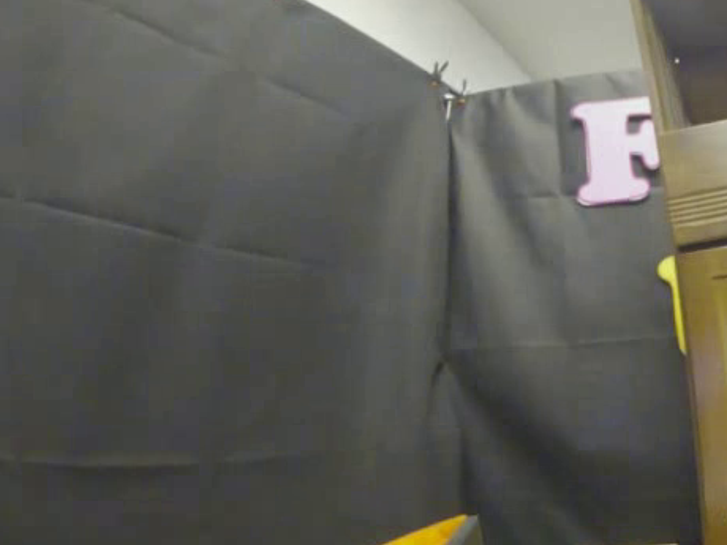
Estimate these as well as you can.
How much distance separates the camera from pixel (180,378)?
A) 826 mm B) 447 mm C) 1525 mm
A
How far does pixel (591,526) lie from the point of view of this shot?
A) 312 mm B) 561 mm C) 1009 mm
C
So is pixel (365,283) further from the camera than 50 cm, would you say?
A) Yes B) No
A
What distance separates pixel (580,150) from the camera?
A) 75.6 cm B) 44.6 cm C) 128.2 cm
C
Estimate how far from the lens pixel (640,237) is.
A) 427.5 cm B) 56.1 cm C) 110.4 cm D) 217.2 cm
C
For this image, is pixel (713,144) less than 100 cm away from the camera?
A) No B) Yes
B
